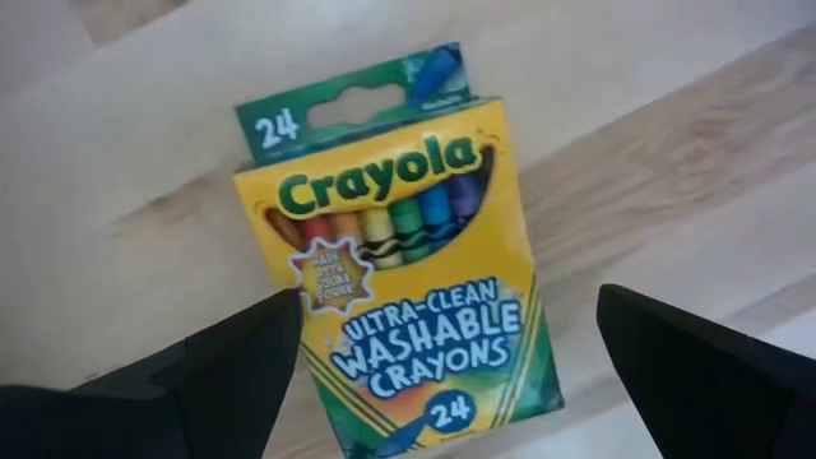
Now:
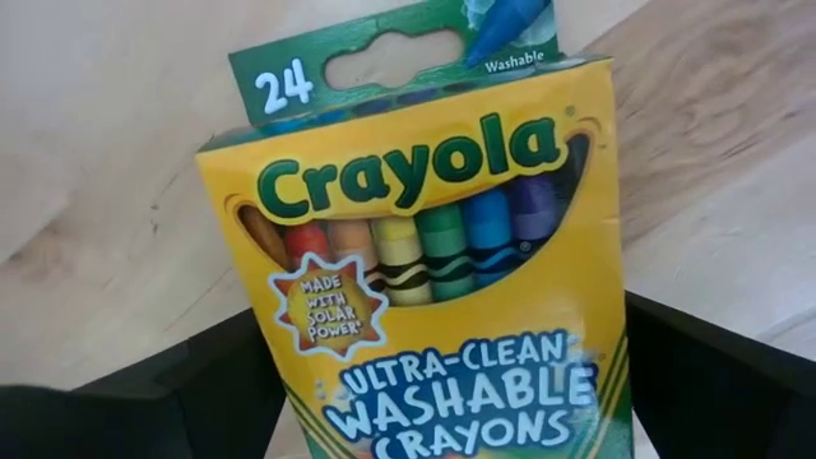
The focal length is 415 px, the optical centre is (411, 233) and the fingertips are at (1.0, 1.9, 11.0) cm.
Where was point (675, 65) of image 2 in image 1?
[669, 139]
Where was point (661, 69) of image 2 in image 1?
[662, 140]
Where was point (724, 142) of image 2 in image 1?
[693, 192]
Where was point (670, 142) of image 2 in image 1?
[664, 187]
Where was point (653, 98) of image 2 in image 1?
[656, 157]
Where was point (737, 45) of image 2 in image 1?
[708, 133]
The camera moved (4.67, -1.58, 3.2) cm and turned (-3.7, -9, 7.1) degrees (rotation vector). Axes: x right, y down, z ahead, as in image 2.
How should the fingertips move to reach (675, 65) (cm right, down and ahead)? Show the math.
In image 1: (669, 139)
Lens distortion: small
With the camera's turn undone = (669, 139) rotated by (3.7, 9, -7.1) degrees = (759, 57)
Disparity in x = 759 − 675 = 84 px
Pixels from centre = 759 − 411 = 348 px
Depth = (focal length × move right − pixels from centre × move ahead) ÷ disparity = (415 × 4.67 − 348 × 3.2) ÷ 84 = (1938.05 − 1113.6) ÷ 84 = 824.45 ÷ 84 = 9.8 cm
Right of the camera ≈ 6.3 cm
Down from the camera ≈ -4.1 cm
Offset = (right, down, depth) − fingertips = (6.3, -4.1, 9.8) − (1.0, 1.9, 11.0) = (5.3, -6.0, -1.2) cm
Between the fingers? no
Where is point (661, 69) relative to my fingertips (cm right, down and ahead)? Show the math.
In image 1: (662, 140)
Lens distortion: small
With the camera's turn undone = (662, 140) rotated by (3.7, 9, -7.1) degrees = (750, 59)
Disparity in x = 750 − 661 = 89 px
Pixels from centre = 750 − 411 = 339 px
Depth = (focal length × move right − pixels from centre × move ahead) ÷ disparity = (415 × 4.67 − 339 × 3.2) ÷ 89 = (1938.05 − 1084.8) ÷ 89 = 853.25 ÷ 89 = 9.6 cm
Right of the camera = (x − centre x) × depth ÷ focal length = (661 − 411) × 9.6 ÷ 415 = 5.8 cm
Down from the camera = (y − centre y) × depth ÷ focal length = (69 − 233) × 9.6 ÷ 415 = -3.8 cm
Offset = (right, down, depth) − fingertips = (5.8, -3.8, 9.6) − (1.0, 1.9, 11.0) = (4.8, -5.7, -1.4) cm
Between the fingers? no
